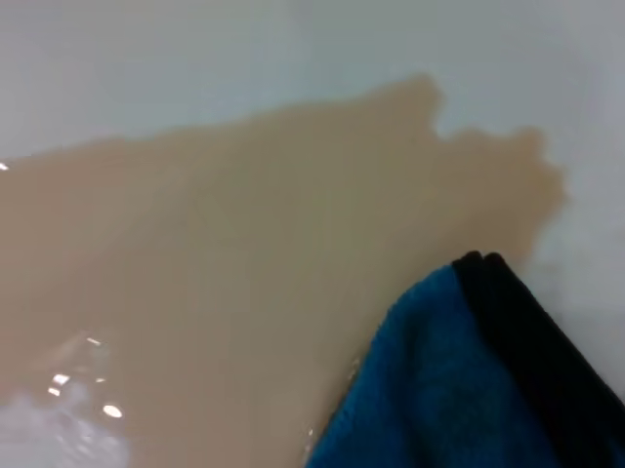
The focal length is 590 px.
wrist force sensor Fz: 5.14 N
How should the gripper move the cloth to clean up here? Press lightly, wipe slowly inward
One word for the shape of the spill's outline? Irregular
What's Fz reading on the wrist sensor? 5.14 N
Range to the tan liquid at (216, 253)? 0.202 m.
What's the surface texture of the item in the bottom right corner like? It looks soft and fuzzy, like a towel or microfiber cloth.
